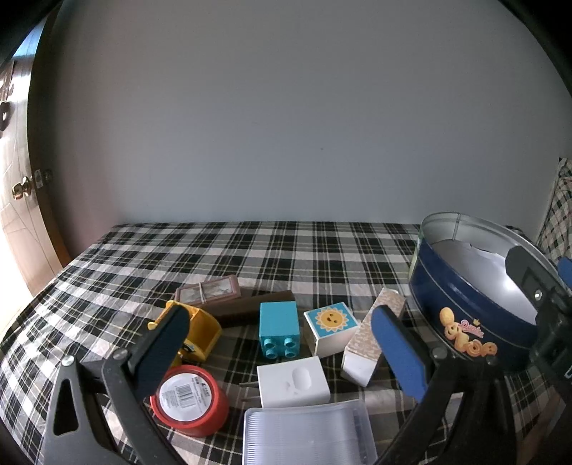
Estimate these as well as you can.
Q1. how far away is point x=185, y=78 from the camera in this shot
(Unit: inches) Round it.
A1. Roughly 12 inches from the viewpoint.

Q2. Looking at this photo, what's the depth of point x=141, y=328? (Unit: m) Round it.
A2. Point x=141, y=328 sits about 0.19 meters away.

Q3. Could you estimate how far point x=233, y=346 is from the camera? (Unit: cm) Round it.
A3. It's about 18 centimeters away.

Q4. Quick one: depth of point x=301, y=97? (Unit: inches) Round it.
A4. About 12 inches.

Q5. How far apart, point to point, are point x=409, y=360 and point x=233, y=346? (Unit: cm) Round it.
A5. It's about 16 centimeters.

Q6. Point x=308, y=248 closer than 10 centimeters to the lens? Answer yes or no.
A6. no

